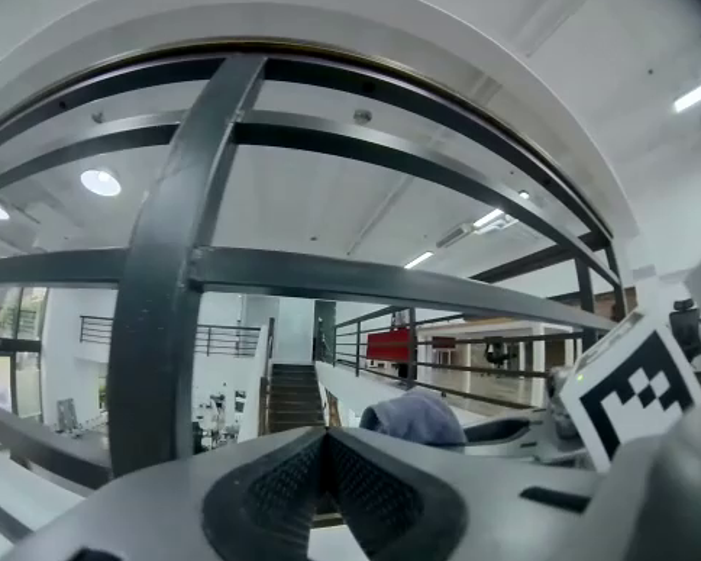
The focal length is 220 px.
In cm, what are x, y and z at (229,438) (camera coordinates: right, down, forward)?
(-309.5, 403.0, 418.4)

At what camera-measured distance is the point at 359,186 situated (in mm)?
4390

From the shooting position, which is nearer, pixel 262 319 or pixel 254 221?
pixel 254 221

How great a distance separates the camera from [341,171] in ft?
13.203

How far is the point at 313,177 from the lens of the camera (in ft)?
13.563

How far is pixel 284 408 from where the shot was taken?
4.129m

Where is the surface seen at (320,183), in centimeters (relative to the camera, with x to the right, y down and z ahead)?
(-56.2, -197.0, 430.3)

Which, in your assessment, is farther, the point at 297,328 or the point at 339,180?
the point at 297,328

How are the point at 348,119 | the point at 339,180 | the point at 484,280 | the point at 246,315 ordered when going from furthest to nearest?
1. the point at 246,315
2. the point at 339,180
3. the point at 348,119
4. the point at 484,280

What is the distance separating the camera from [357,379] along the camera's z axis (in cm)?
291.0

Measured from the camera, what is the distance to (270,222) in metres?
5.490

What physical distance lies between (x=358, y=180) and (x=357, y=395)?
3.843 m

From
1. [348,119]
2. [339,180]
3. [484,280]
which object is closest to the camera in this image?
[484,280]

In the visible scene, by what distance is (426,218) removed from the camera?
508.2cm

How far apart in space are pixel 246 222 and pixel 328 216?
84.38 inches

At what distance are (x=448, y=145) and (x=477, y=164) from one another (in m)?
0.681

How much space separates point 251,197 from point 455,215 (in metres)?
4.565

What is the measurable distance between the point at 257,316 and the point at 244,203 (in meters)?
4.287

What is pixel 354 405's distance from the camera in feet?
9.055

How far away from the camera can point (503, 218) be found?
12.456 feet

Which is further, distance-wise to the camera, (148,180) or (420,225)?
(420,225)

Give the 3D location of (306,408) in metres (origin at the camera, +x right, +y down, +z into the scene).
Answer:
(-0.950, 2.834, 4.259)

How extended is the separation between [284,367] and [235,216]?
4227mm
